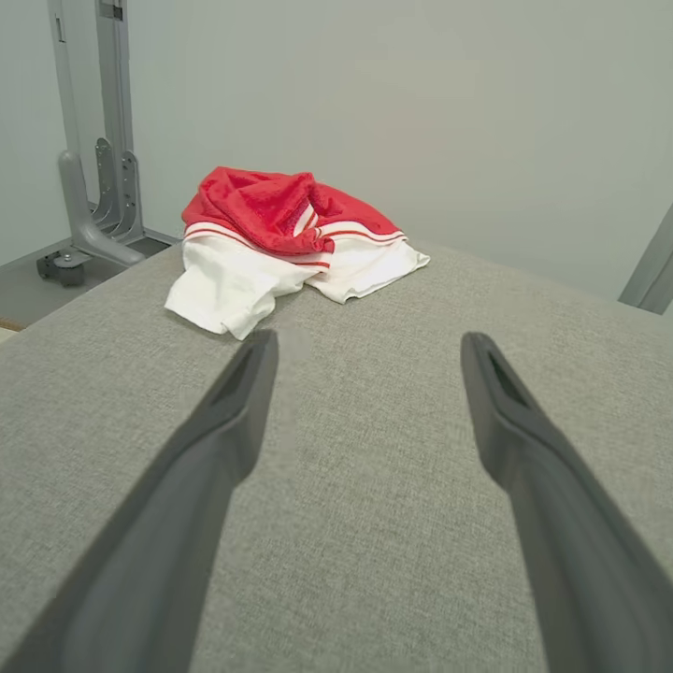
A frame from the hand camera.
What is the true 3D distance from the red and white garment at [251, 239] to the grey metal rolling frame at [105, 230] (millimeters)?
714 mm
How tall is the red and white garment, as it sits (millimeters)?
37 mm
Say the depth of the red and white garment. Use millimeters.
358 mm
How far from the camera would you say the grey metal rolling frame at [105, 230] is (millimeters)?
920 mm
